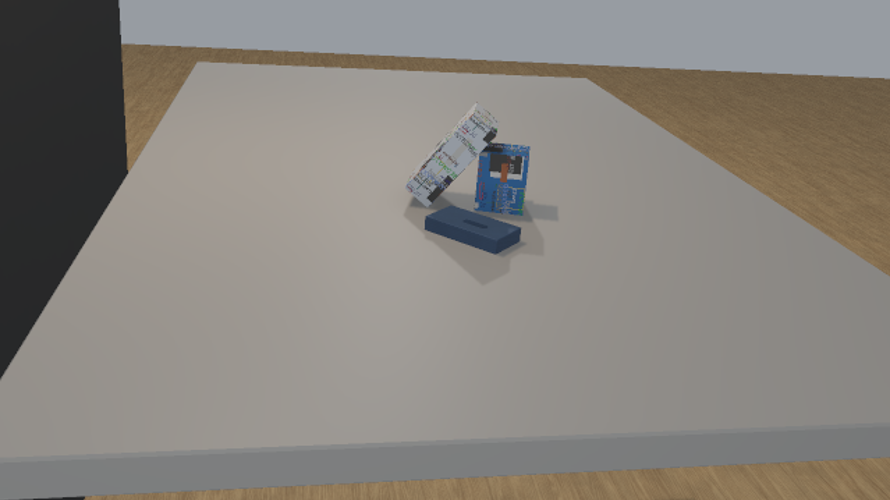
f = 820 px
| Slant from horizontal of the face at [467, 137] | 90 degrees |
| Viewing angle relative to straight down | 66 degrees |
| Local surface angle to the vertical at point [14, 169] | 0 degrees |
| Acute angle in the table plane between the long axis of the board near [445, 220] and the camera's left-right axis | 36 degrees |
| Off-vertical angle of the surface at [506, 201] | 0 degrees |
